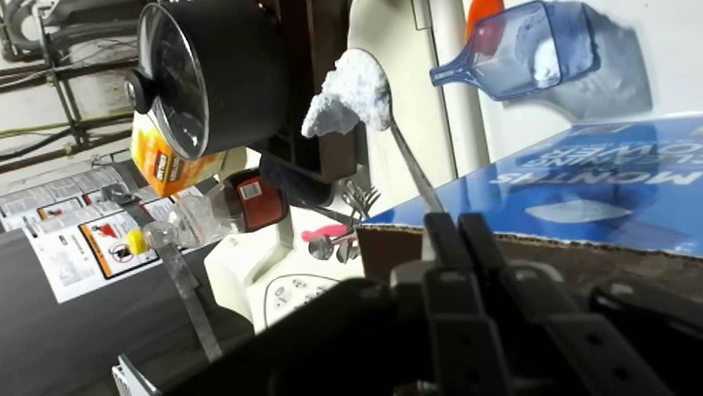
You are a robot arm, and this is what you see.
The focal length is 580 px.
What's the z-distance of the surface at column 564, row 322 from the camera?
10.3 centimetres
how far away is the surface at column 43, row 245 from the camera in this shot
117.6 centimetres
Which lies at the greater depth: the surface at column 243, row 254 or the surface at column 156, row 300?
The surface at column 156, row 300
how far is it the surface at column 43, row 245 to the surface at column 243, row 254
44.7 centimetres
